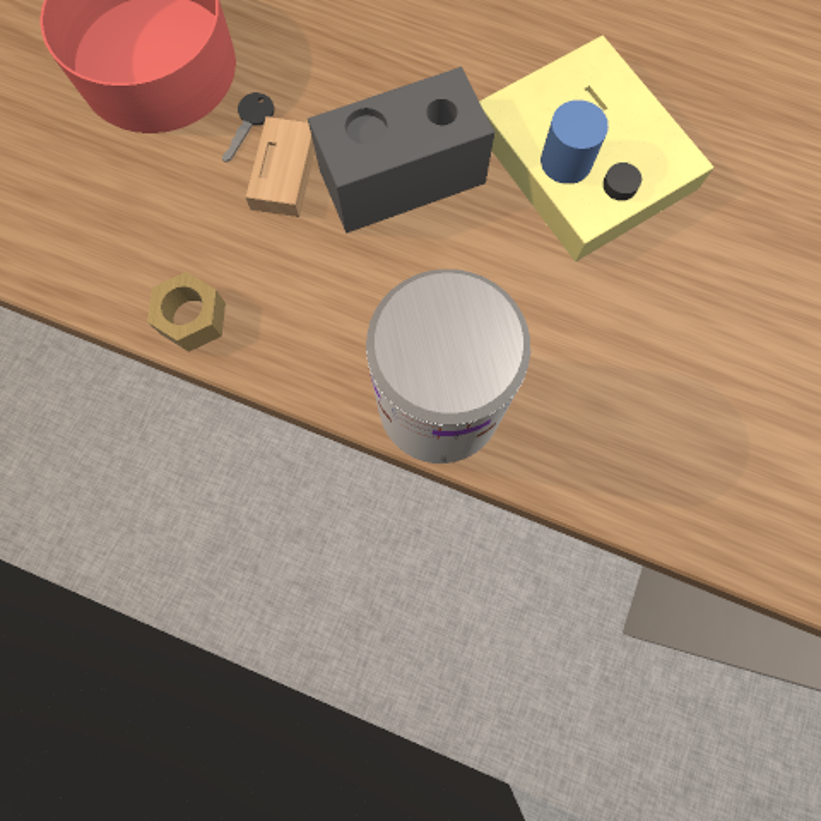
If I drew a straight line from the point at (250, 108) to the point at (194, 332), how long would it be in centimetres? About 17.2 cm
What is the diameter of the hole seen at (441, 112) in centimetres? About 1.9 cm
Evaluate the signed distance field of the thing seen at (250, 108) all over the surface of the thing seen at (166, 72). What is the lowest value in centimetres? About 1.3 cm
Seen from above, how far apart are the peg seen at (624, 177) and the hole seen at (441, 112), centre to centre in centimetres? About 11.7 cm
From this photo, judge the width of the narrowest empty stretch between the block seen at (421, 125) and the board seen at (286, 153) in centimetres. About 0.6 cm
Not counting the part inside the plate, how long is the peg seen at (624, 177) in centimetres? About 0.8 cm
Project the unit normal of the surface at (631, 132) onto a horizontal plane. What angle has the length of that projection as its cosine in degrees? About 90 deg
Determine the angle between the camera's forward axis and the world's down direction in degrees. About 14 deg
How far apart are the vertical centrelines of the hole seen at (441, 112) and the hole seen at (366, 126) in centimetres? About 4.6 cm
